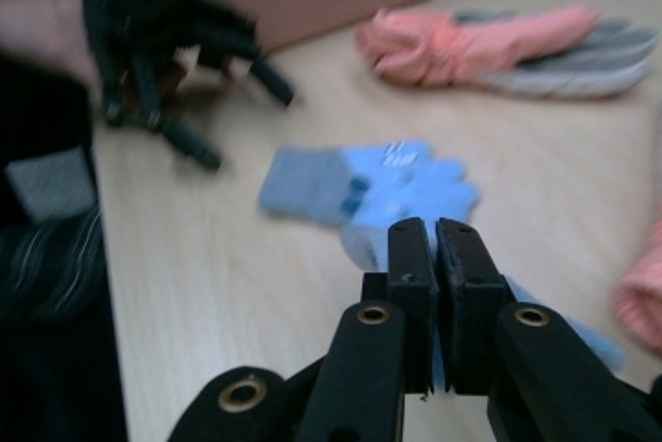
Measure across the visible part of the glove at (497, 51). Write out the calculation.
Actual size ≈ 21.3 cm
Edges: (361, 51), (648, 51)
Size in the image = 648 - 361 = 287 px
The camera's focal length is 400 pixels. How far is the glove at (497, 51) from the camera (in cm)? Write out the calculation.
Depth = focal length × actual size / size in the image = 400 × 21.3 / 287 = 29.7 cm
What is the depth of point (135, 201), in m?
0.282
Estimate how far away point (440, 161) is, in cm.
27.2
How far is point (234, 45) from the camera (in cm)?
30.1
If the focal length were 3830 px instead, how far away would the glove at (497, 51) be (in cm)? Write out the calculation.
Depth = focal length × actual size / size in the image = 3830 × 21.3 / 287 = 284.2 cm
